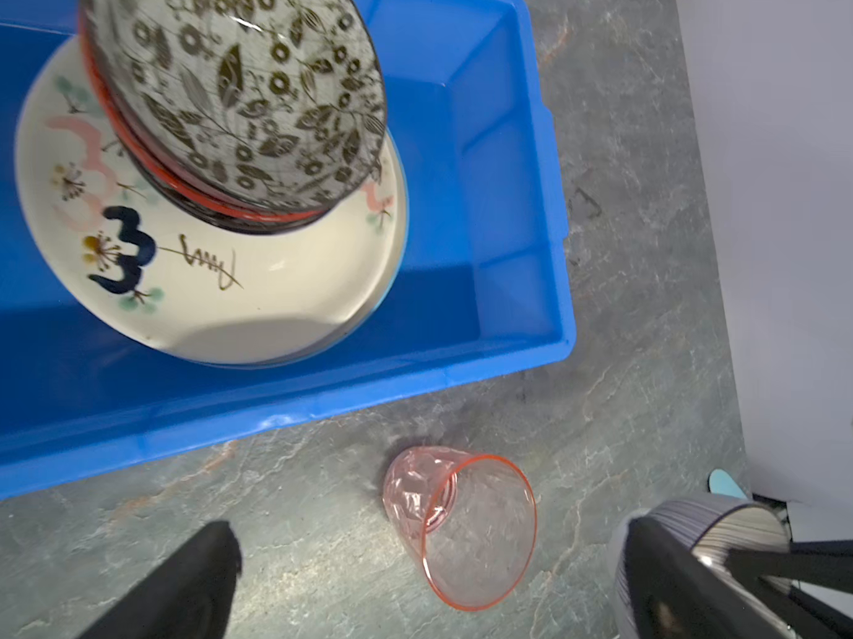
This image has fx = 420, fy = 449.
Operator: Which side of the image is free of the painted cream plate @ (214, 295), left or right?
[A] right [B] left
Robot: [A]
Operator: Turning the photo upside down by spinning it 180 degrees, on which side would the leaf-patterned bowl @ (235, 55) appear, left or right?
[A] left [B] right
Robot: [B]
